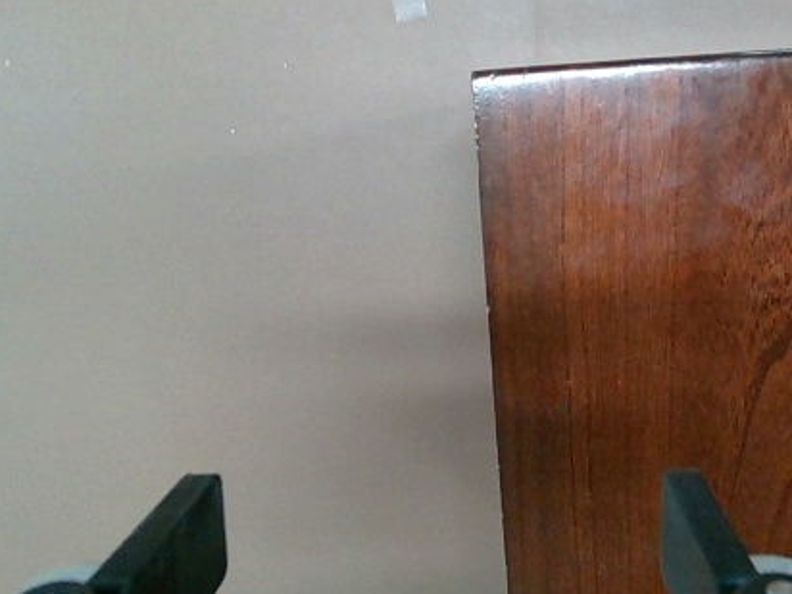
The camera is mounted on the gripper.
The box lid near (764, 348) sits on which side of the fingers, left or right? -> right
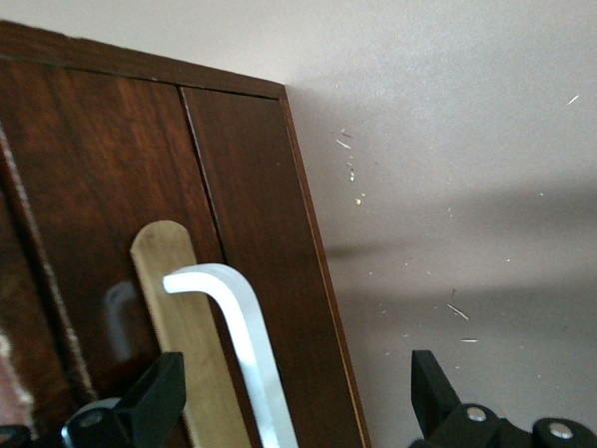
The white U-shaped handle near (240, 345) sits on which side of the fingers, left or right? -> left
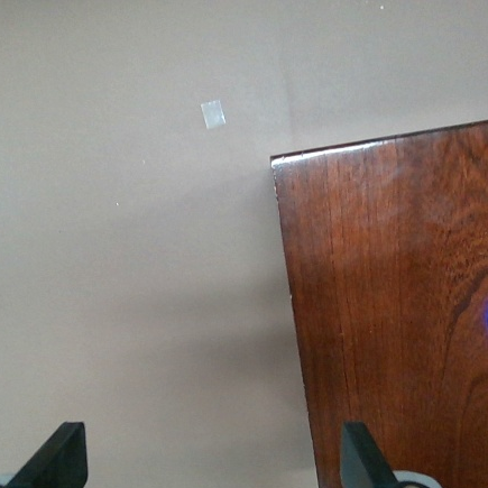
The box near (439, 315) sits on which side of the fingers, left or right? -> right
